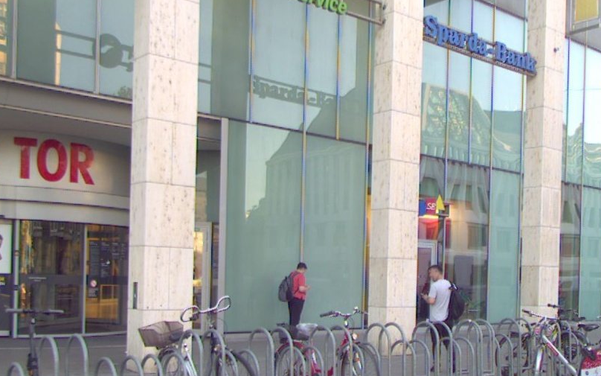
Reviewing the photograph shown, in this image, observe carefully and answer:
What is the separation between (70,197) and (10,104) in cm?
270

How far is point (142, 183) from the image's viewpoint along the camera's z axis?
11.1 metres

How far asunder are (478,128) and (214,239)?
8.57 m

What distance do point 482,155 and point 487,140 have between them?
1.79ft

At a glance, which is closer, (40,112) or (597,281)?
(40,112)

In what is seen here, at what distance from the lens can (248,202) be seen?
16.1 meters

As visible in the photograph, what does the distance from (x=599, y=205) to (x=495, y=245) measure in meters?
5.80

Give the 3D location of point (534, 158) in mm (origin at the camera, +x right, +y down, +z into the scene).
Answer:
(5561, -657, 17627)

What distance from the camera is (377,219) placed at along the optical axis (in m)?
14.3

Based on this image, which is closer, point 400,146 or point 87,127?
point 400,146

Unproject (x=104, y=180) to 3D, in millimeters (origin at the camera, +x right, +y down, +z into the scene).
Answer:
(-4242, -127, 16216)

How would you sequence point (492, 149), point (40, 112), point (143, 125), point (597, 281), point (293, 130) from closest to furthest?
1. point (143, 125)
2. point (40, 112)
3. point (293, 130)
4. point (492, 149)
5. point (597, 281)

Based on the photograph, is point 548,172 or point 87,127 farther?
point 548,172

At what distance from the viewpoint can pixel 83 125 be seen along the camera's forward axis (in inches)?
593

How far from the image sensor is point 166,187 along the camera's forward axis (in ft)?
36.6

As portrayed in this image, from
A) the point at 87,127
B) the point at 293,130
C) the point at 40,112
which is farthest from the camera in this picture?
the point at 293,130

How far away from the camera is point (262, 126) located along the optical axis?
1650 cm

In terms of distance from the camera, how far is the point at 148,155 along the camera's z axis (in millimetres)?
11021

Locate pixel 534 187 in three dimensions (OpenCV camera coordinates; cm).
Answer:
(556, -1, 1759)

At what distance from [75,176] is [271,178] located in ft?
13.6

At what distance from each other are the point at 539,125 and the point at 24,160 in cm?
1155

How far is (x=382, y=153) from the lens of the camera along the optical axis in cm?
1439

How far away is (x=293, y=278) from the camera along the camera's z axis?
15.8 meters
